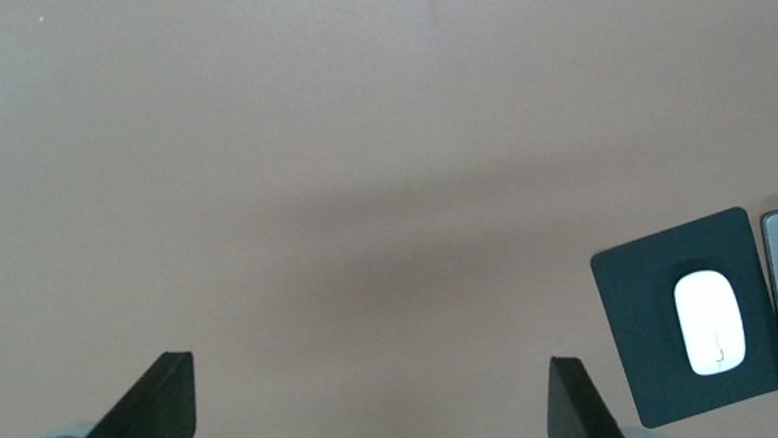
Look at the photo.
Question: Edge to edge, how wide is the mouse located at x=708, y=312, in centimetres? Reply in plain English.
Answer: The mouse located at x=708, y=312 is roughly 5.9 centimetres across.

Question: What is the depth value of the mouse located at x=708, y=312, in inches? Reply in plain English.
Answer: Relative to the camera, the mouse located at x=708, y=312 sits at a depth of 23.4 inches.

